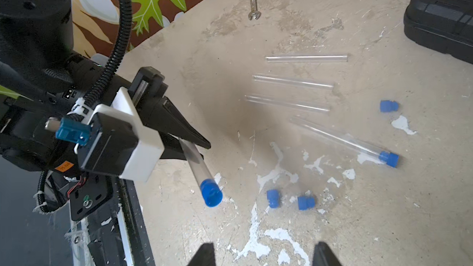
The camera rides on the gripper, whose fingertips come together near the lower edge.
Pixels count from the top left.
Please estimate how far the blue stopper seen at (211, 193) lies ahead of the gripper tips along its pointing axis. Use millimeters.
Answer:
About 98 mm along the axis.
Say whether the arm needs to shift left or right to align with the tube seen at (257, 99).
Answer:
That's left.
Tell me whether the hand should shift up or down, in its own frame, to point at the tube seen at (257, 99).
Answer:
Move down.
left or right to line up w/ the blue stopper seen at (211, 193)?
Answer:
Hmm, left.
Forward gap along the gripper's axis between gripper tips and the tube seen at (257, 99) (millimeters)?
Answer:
332 mm.
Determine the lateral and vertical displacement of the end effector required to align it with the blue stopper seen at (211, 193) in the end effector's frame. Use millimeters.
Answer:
It's 45 mm left and 59 mm down.
